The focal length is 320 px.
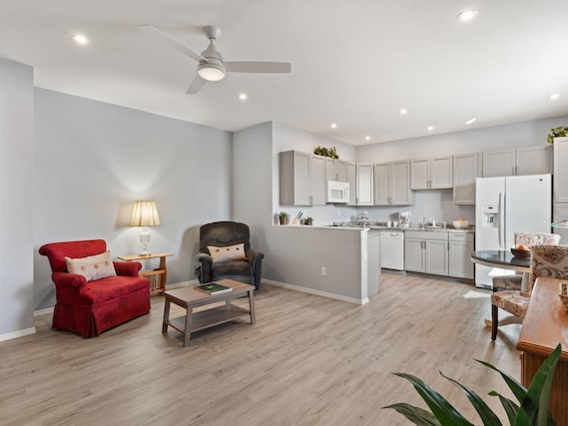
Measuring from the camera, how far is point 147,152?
4814 millimetres

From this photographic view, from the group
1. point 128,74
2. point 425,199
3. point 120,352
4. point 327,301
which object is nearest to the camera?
point 120,352

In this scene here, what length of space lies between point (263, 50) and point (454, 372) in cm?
324

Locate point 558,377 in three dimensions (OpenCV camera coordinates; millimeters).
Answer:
(941, 564, 1086)

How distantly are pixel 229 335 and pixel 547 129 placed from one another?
5.85 m

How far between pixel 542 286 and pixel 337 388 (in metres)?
1.50

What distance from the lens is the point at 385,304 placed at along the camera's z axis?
4.24m

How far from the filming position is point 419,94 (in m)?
4.11

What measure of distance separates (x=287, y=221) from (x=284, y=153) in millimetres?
1180

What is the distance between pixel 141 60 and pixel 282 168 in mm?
2756

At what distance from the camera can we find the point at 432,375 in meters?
2.46

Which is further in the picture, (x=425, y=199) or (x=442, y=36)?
(x=425, y=199)

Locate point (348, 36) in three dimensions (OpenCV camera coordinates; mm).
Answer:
(565, -1537, 2744)

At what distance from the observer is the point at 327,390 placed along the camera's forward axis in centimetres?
227

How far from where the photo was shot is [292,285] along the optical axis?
16.7 feet

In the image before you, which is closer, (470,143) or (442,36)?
(442,36)

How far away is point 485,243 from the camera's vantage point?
5074 millimetres

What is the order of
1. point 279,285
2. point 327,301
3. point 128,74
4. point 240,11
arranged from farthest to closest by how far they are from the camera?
point 279,285 > point 327,301 > point 128,74 > point 240,11

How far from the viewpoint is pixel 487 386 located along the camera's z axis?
2.30m

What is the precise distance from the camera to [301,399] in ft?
7.12

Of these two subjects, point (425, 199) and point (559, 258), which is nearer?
point (559, 258)

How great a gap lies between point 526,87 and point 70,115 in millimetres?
5739

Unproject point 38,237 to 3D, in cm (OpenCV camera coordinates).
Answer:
(-299, 30, 383)
